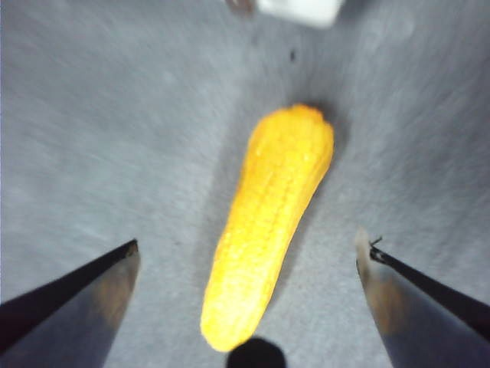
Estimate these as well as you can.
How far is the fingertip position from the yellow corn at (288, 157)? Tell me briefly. My estimate: 4.9 cm.
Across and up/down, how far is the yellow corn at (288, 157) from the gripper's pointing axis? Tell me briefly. The gripper should go 1.7 cm right and 2.6 cm up.
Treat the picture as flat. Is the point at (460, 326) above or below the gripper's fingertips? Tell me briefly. The point at (460, 326) appears below the gripper's fingertips in the picture.
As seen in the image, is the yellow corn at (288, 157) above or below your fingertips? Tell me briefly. In the image, the yellow corn at (288, 157) is above the fingertips.
